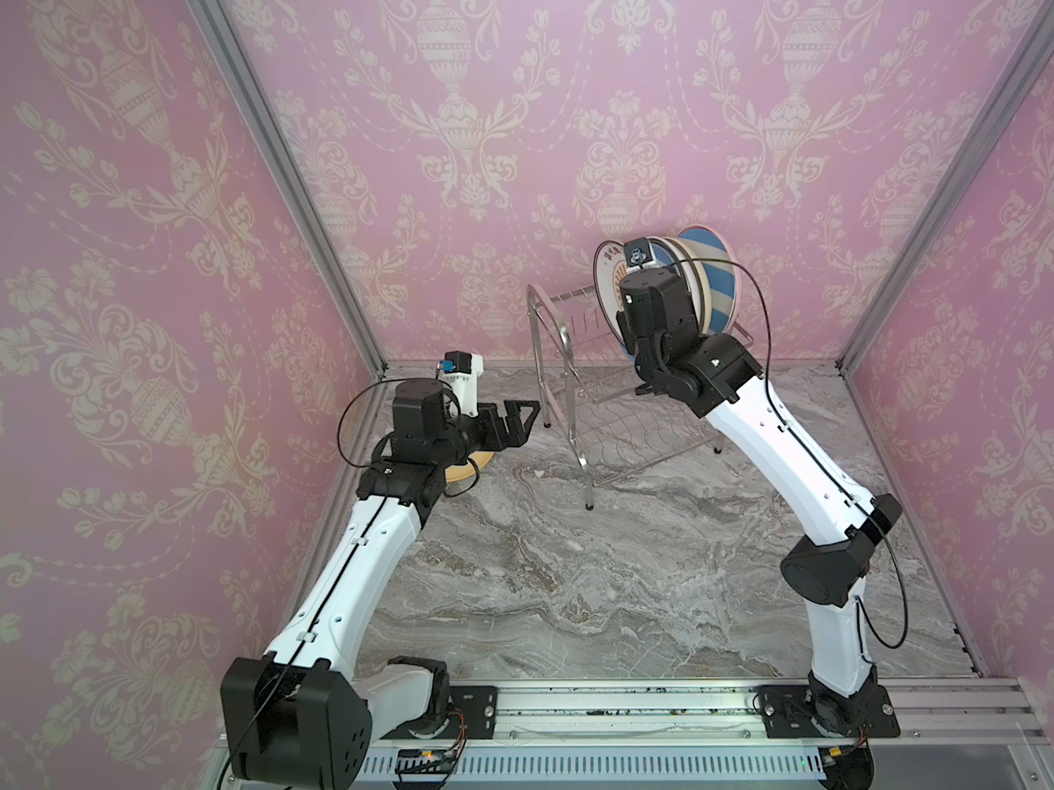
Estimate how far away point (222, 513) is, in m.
0.755
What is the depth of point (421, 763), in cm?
74.6
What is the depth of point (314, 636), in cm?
42.1
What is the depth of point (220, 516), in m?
0.750
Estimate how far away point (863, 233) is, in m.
0.991
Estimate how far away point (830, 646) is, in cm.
60.5
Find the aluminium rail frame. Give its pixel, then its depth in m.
(670, 735), 0.742 m
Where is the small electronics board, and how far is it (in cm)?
(419, 762), 74.6 cm
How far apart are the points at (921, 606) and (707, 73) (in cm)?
96.9
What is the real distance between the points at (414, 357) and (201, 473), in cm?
61.4
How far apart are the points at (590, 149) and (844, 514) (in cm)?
73.3
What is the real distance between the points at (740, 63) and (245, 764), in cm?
105.4
